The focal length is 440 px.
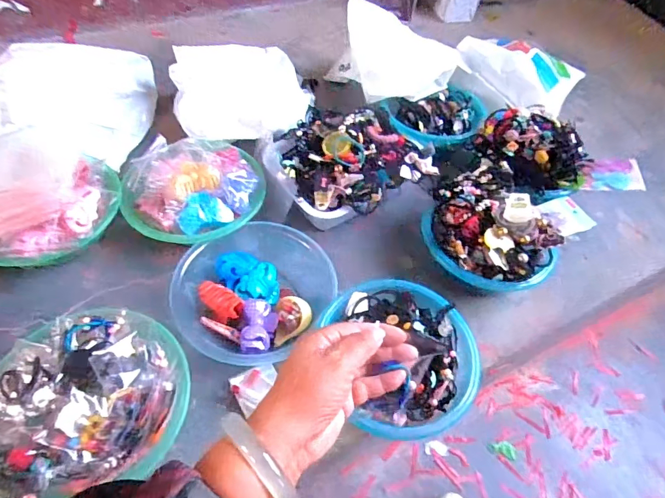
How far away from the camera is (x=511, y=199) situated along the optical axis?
0.730 m

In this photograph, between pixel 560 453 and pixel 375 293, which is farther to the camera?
pixel 560 453

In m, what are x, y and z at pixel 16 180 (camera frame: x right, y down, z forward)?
(-0.456, -0.099, 0.631)

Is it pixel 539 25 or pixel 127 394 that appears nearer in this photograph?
pixel 127 394

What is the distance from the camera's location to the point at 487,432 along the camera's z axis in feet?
2.651

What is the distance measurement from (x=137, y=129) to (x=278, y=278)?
0.488 metres

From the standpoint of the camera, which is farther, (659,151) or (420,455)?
(659,151)

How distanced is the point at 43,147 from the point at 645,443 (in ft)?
3.914

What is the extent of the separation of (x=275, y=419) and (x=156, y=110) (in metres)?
0.890

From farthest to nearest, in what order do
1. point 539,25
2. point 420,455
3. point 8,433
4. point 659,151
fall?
1. point 539,25
2. point 659,151
3. point 420,455
4. point 8,433

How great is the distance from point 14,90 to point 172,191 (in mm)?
361

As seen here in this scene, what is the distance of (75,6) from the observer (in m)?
1.126

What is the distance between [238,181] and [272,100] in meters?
0.316

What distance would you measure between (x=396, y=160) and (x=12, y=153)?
61.1cm

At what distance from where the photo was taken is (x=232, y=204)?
0.722 meters

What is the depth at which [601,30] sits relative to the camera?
1.575 meters

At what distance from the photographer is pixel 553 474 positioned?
772 millimetres

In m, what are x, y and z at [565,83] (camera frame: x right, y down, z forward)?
(0.555, -0.394, 1.040)

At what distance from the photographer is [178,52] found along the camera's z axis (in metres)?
0.923

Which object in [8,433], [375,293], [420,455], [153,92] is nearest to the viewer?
[8,433]

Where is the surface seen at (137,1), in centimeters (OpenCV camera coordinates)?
(-52.6, -66.7, 117.8)

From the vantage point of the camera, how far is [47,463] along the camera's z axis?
48.1 centimetres

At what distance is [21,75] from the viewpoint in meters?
0.796
